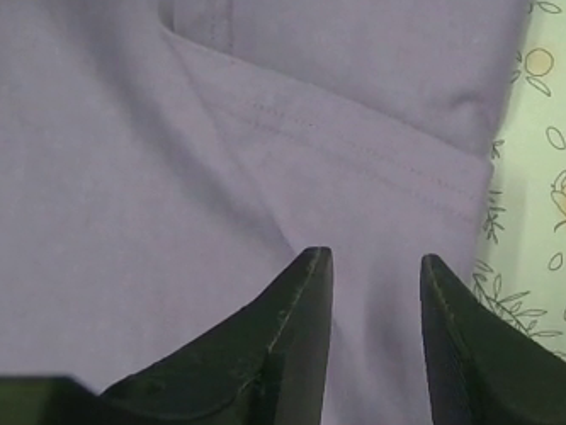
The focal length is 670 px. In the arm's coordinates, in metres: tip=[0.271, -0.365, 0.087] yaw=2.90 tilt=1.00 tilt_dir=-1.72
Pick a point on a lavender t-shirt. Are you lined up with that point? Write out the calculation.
Lavender t-shirt: at (131, 89)
Spot straight below the gripper: (396, 265)
Offset right in the image ≈ -0.097 m
Offset up in the image ≈ 0.060 m
Image right, in the arm's axes = (cos(yaw), sin(yaw)) = (cos(2.90), sin(2.90)) = (-0.971, 0.239)
Image up, in the arm's axes = (-sin(yaw), cos(yaw)) = (-0.239, -0.971)
Move = offset right × image right + offset up × image up = -0.097 × (-0.971, 0.239) + 0.060 × (-0.239, -0.971) = (0.080, -0.081) m
Goal = tip + move = (0.271, -0.365) + (0.080, -0.081) = (0.351, -0.446) m
Length of the move = √(0.080² + (-0.081)²) = 0.114 m
Lined up (within 0.02 m)? 0.114 ≥ 0.02, so no
